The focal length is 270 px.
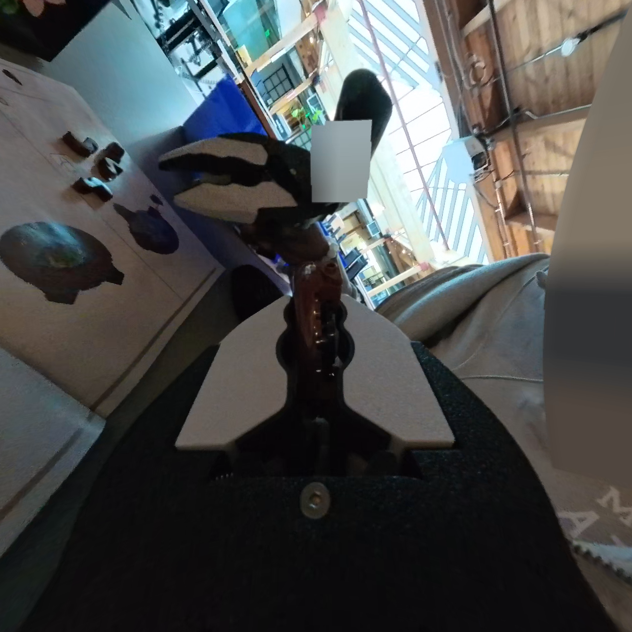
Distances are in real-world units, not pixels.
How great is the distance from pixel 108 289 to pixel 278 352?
117 millimetres

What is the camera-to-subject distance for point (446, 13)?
2846 mm

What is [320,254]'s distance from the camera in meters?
0.294

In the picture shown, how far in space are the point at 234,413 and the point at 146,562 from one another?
32 mm

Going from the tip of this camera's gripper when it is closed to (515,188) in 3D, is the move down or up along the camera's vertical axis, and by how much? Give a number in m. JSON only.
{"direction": "up", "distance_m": 1.792}

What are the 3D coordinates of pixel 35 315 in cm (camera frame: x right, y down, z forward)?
(-11.4, 0.0, 10.8)

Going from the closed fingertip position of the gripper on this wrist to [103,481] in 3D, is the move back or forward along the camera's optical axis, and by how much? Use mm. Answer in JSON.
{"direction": "back", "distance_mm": 87}

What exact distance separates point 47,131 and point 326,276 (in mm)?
200

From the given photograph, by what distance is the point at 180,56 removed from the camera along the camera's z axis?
3.322m

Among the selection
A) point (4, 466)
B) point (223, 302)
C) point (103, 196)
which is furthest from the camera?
point (223, 302)

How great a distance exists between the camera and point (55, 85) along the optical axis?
190 millimetres

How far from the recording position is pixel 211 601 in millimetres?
39

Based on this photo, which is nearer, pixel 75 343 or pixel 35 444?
pixel 35 444

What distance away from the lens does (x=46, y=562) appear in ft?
0.259

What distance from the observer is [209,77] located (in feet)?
12.985

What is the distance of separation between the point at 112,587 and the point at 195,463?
0.021 meters

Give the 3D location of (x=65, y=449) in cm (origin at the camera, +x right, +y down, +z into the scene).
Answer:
(-8.9, 4.7, 9.4)

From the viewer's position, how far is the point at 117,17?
0.387 m

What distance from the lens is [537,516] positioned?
5.0 cm

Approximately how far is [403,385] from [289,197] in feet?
0.640

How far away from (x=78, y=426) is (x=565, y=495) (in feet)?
0.902

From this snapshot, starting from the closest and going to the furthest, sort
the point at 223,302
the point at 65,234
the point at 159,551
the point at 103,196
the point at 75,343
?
1. the point at 159,551
2. the point at 75,343
3. the point at 65,234
4. the point at 103,196
5. the point at 223,302

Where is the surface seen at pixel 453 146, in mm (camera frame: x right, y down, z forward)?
(1726, -2126, 3322)

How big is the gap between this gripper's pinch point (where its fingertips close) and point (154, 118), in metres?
0.360

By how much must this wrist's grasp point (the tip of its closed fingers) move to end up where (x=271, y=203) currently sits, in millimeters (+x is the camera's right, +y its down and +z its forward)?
(-35, -81, 67)

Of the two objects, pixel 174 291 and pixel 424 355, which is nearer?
pixel 424 355

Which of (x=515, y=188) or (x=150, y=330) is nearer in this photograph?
(x=150, y=330)
